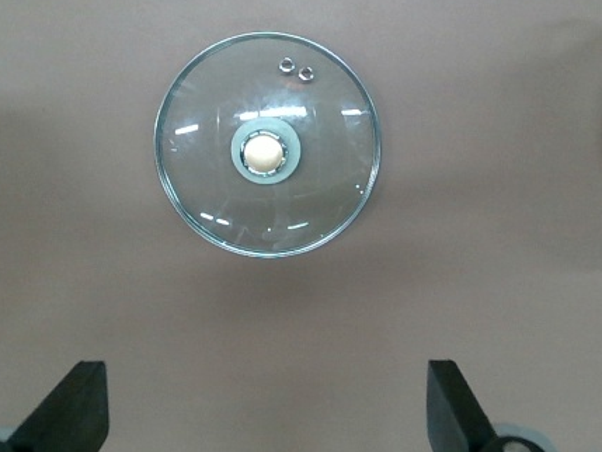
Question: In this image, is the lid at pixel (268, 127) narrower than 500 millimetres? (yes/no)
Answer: Yes

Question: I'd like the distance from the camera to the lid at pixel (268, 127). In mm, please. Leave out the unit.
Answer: 557

